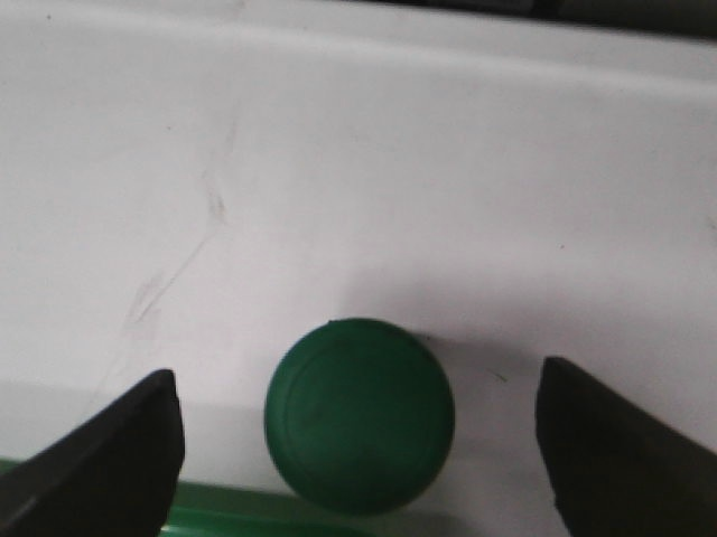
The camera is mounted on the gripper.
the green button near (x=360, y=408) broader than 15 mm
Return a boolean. true
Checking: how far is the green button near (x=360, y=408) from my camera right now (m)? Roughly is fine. about 0.10 m
